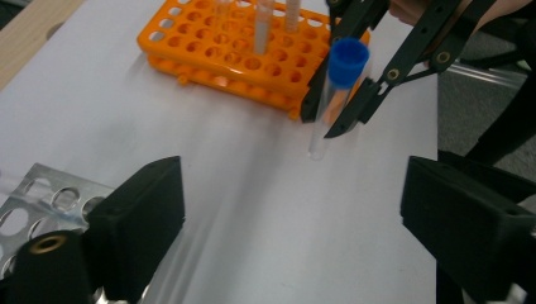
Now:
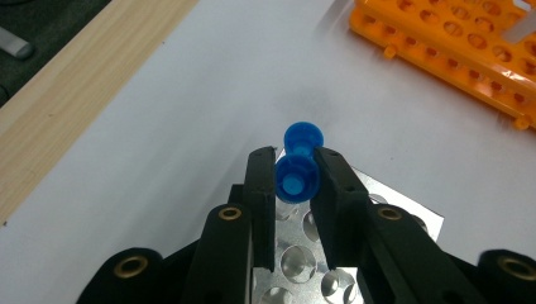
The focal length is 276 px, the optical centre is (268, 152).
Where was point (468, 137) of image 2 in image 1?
[258, 134]
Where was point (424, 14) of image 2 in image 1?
[190, 46]
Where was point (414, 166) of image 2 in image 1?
[209, 168]
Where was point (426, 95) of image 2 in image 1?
[222, 107]
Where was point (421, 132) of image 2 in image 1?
[217, 138]
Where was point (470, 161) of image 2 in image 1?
[260, 153]
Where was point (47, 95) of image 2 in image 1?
out of view
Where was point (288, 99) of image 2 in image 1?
[99, 135]
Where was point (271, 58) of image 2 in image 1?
[85, 105]
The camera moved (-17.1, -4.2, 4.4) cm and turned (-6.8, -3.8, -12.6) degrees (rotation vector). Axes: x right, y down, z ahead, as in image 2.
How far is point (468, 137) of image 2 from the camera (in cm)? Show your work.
Match in image 1: (258, 134)
Lens distortion: small
Without the rotation = (258, 134) rotated by (6.8, 3.8, 12.6) degrees = (284, 101)
Shift in x = 284 - 468 = -184 px
Pixels from centre = 284 - 268 = 16 px
Depth = (focal length * move right - pixels from centre * move ahead) / shift = (276 * (-17.1) - 16 * 4.4) / (-184) = (-4719.6 - 70.4) / (-184) = -4790 / (-184) = 26.0 cm
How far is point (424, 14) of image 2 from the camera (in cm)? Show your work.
Match in image 1: (190, 46)
Lens distortion: small
Without the rotation = (190, 46) rotated by (6.8, 3.8, 12.6) degrees = (235, -5)
Shift in x = 235 - 424 = -189 px
Pixels from centre = 235 - 268 = -33 px
Depth = (focal length * move right - pixels from centre * move ahead) / shift = (276 * (-17.1) - (-33) * 4.4) / (-189) = (-4719.6 - (-145.2)) / (-189) = -4574.4 / (-189) = 24.2 cm
